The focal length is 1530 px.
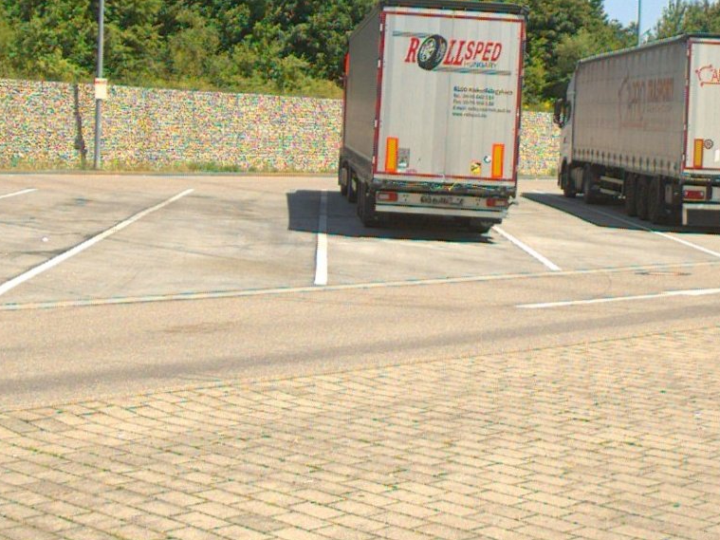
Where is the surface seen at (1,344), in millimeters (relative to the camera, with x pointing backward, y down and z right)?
(-12107, 559, -2821)

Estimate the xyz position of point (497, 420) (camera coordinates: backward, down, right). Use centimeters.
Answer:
(-834, 77, 74)

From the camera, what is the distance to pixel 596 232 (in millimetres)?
30770

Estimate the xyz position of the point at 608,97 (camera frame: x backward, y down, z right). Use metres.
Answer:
(-40.41, -4.35, 6.57)

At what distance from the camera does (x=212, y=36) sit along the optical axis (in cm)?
5553

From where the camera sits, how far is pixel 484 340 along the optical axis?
12991 millimetres

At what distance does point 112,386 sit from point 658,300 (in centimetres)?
874

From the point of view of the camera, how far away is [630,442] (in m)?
7.95

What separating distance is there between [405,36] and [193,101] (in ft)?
85.5

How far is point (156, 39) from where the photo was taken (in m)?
53.3

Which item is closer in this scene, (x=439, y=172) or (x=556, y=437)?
(x=556, y=437)

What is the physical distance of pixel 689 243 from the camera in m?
28.7

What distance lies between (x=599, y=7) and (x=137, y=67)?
2977 centimetres

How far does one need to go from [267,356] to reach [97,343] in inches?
66.5

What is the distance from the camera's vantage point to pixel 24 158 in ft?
152

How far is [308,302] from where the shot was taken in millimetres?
16468

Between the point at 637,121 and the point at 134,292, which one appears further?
the point at 637,121

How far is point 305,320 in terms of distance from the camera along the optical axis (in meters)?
14.4

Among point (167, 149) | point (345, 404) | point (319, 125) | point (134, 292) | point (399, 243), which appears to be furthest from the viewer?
point (319, 125)

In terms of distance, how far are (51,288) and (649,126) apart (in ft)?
69.0

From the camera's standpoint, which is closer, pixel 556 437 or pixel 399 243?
pixel 556 437

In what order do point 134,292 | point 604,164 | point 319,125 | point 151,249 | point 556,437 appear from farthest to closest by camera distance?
point 319,125, point 604,164, point 151,249, point 134,292, point 556,437

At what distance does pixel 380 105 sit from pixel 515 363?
16468mm
